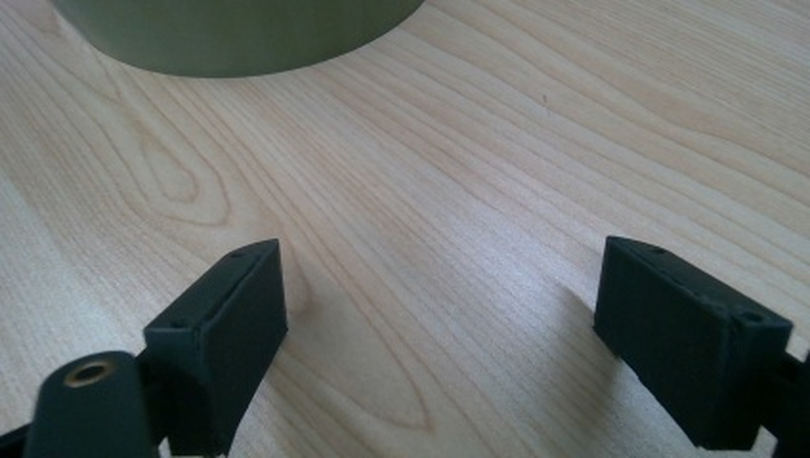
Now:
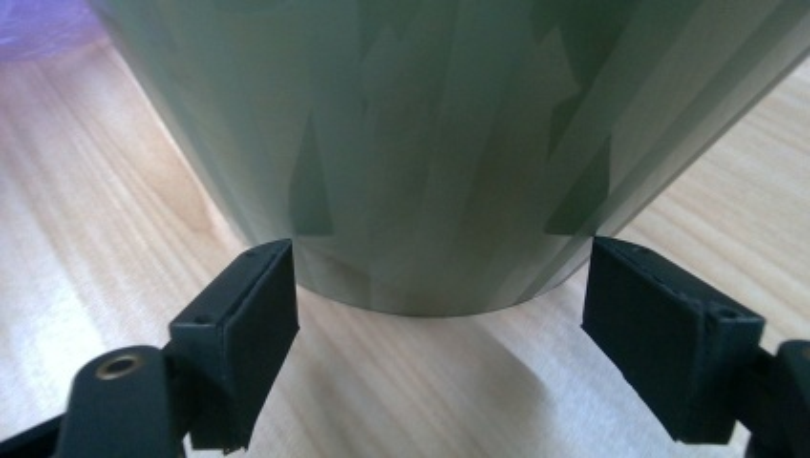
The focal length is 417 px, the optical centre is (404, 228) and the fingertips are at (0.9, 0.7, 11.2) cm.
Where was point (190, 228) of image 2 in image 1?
[39, 30]
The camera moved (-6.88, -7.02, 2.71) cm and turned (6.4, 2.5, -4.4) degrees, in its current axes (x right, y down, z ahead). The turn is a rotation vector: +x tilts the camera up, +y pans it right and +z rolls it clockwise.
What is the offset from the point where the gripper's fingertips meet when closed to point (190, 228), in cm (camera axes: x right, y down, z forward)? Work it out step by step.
In image 1: (39, 30)
Lens distortion: small
Corrected for the turn = (39, 30) rotated by (-6.4, -2.5, 4.4) degrees = (40, 51)
Disparity in y = 51 - 228 = -177 px
Pixels from centre = 51 - 228 = -177 px
Depth = (focal length × move down - pixels from centre × move ahead) / disparity = (417 × (-7.02) - (-177) × 2.71) / (-177) = (-2927.34 - (-479.67)) / (-177) = -2447.67 / (-177) = 13.8 cm
Right of the camera = (x - centre x) × depth / focal length = (190 - 404) × 13.8 / 417 = -7.1 cm
Down from the camera = (y - centre y) × depth / focal length = (228 - 228) × 13.8 / 417 = 0.0 cm
Offset = (right, down, depth) - fingertips = (-7.1, 0.0, 13.8) - (0.9, 0.7, 11.2) = (-8.0, -0.7, 2.6) cm
Between the fingers? no
